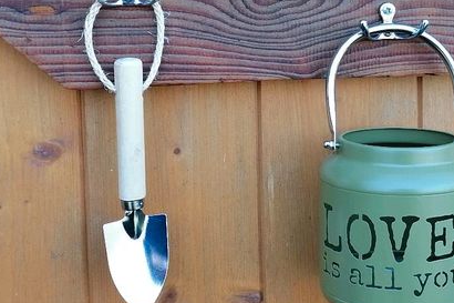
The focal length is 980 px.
The image puts the trowel wooden handle at column 130, row 128 at a depth of 0.69 m.
The image puts the green metal lantern at column 400, row 208 at a depth of 0.68 m.
The distance between the lens and the lantern metal handle at column 396, row 34 is 0.76 m.
